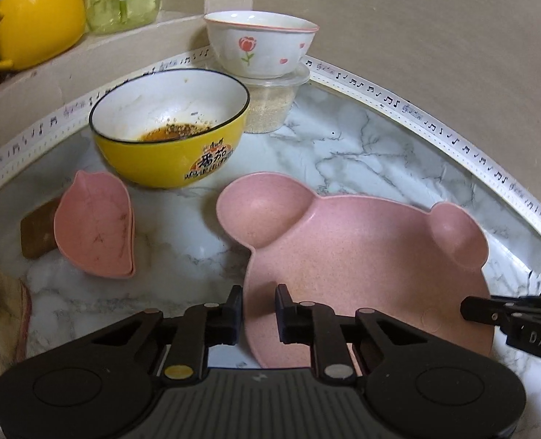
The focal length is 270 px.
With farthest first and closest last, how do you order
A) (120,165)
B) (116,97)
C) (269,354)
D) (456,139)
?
(456,139)
(116,97)
(120,165)
(269,354)

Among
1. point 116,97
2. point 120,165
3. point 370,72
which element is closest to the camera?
point 120,165

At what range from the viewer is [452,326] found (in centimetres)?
16.4

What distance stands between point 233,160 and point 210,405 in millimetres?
236

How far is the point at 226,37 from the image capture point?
19.9 centimetres

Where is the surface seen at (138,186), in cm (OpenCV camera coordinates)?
(-11.8, -3.0, 22.4)

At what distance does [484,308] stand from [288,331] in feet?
0.53

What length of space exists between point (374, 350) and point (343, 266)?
12.6 cm

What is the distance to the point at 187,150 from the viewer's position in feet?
0.53

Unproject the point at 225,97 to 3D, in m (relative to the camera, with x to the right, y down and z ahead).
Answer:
(-0.040, -0.111, 0.228)

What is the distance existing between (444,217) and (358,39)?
205 millimetres

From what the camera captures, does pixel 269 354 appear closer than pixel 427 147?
Yes

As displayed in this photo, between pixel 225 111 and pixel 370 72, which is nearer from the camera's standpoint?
pixel 225 111

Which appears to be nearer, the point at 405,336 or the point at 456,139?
the point at 405,336

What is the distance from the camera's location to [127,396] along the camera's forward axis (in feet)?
0.15

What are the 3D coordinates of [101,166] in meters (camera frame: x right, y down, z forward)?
(-0.158, -0.051, 0.218)

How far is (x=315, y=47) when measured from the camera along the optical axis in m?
0.28

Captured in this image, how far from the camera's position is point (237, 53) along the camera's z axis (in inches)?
8.24

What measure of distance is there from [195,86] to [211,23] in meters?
0.07

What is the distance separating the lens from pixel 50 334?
134 mm

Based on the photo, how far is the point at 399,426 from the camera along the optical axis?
0.04m

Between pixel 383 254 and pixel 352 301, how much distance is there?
5.2 cm

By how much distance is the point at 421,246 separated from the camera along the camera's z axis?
0.675ft
